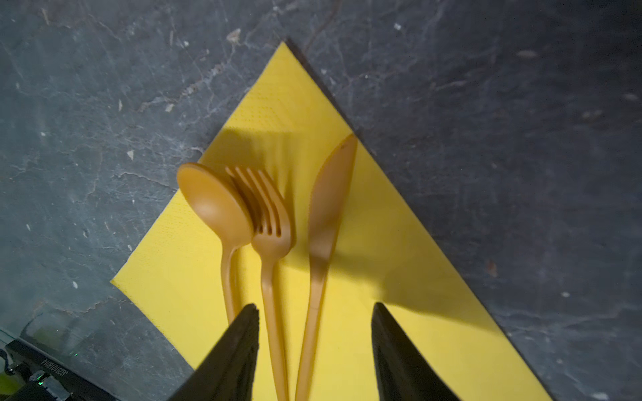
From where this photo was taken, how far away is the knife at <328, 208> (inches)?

3.7 in from the camera.

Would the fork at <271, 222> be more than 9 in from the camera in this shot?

No

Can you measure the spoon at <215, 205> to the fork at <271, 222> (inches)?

1.0 in or so.

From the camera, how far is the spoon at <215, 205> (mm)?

Roughly 99 mm from the viewpoint.

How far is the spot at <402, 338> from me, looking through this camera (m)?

Close to 0.071 m.

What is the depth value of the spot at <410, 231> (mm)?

Estimated at 90 mm.

